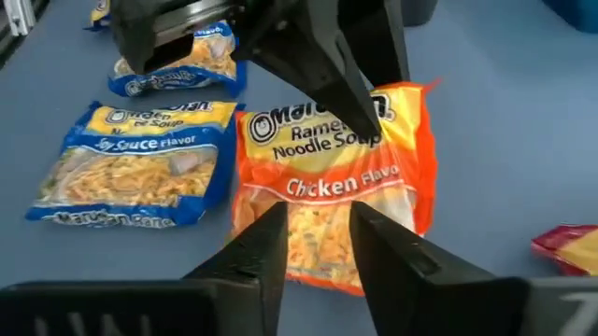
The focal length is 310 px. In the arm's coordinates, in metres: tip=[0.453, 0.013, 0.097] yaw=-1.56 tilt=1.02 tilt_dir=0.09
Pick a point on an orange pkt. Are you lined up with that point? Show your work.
Orange pkt: at (326, 186)
Where the gripper would land if lowered vertically: (329, 269)
Gap right in the image ≈ 0.001 m
Gap up in the image ≈ 0.037 m
Image right, in the arm's axes = (cos(yaw), sin(yaw)) = (cos(-1.56), sin(-1.56)) = (0.011, -1.000)
Image up, in the arm's axes = (-sin(yaw), cos(yaw)) = (1.000, 0.011)
Move = gap right × image right + gap up × image up = 0.001 × (0.011, -1.000) + 0.037 × (1.000, 0.011) = (0.037, -0.001) m
Target = tip + move = (0.453, 0.013) + (0.037, -0.001) = (0.490, 0.012) m
Distance to move = √(0.037² + (-0.001)²) = 0.037 m
Lined up (within 0.02 m)? 0.037 ≥ 0.02, so no
